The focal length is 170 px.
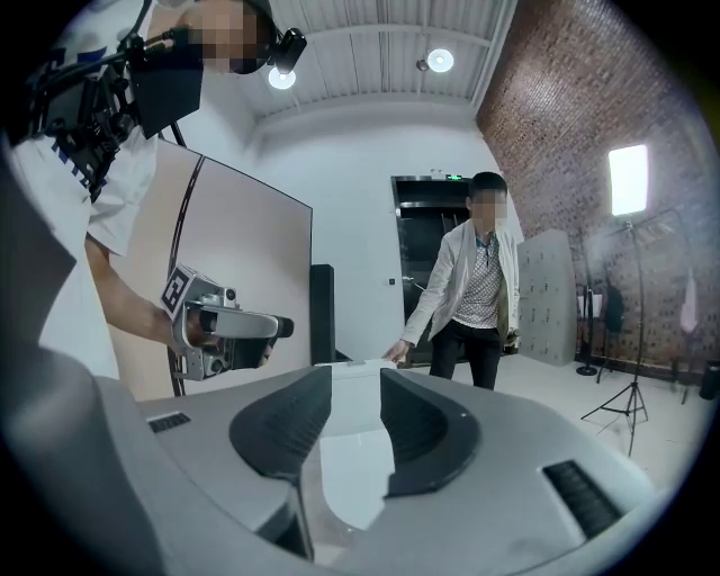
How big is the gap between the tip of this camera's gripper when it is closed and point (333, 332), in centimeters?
125.3

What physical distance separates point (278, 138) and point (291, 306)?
4682 mm

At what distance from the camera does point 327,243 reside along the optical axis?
277.4cm

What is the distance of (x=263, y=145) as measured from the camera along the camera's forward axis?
3.338 metres

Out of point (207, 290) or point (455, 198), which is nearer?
point (207, 290)

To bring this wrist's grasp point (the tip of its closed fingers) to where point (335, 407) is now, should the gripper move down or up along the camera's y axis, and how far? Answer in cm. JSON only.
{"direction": "down", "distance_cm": 45.7}

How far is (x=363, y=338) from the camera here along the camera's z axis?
2540 millimetres

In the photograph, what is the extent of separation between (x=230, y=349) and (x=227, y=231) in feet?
2.903

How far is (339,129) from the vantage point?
3.056 m

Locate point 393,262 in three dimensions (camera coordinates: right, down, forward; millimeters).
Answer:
(604, -365, 2613)

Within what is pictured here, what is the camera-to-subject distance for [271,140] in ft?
10.920

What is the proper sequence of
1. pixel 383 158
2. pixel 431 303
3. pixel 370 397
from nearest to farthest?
pixel 370 397
pixel 431 303
pixel 383 158

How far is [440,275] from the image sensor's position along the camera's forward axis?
0.822 meters

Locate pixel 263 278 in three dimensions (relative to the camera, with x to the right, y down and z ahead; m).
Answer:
(-0.560, -0.046, 0.977)

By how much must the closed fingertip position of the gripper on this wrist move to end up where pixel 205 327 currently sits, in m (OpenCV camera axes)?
(-0.177, -0.001, 0.060)

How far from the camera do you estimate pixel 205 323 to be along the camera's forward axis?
0.167 m

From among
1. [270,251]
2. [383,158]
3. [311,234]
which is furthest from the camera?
[383,158]

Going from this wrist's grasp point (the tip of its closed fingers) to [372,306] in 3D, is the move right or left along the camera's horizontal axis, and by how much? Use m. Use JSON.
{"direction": "right", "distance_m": 0.287}

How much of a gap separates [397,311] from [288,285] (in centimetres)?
182.3

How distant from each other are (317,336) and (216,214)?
40.57 inches

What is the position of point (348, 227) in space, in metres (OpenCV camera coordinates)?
(-0.109, -0.976, 2.766)

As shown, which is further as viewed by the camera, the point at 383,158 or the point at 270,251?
the point at 383,158

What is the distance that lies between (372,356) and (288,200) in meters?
2.311

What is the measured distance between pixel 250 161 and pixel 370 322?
4.385 m

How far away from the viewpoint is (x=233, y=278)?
81.7 centimetres

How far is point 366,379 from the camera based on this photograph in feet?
2.165
